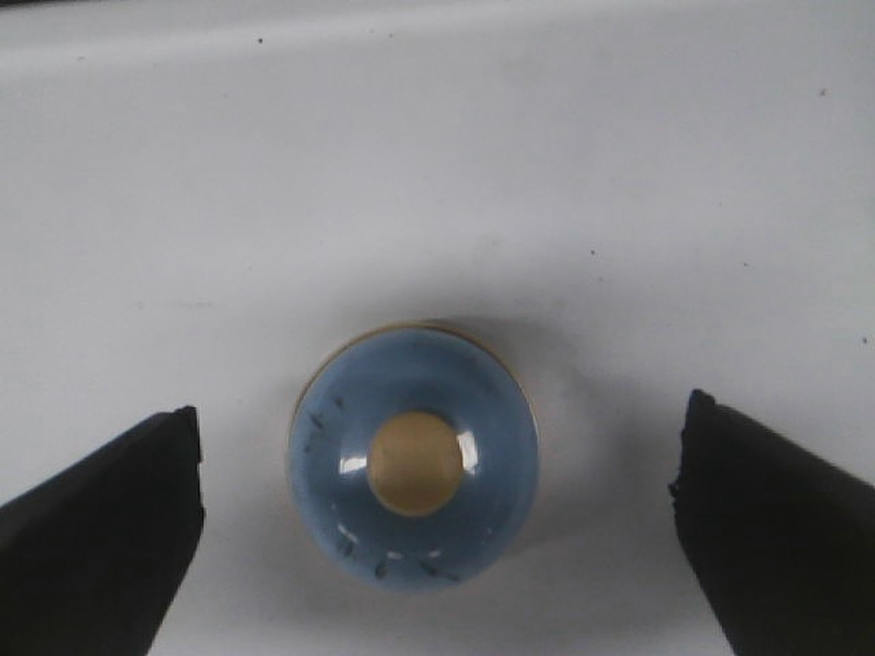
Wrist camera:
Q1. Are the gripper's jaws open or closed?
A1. The gripper's jaws are open, with a wide gap between them.

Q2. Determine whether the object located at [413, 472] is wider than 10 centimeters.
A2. No.

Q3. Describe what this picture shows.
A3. A glossy, round blue object with a tan circle in its centre and a few dark marks sits on a pale, speckled surface between two dark gripper fingers.

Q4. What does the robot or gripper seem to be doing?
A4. Probably reaching to pick something up, or having just released it

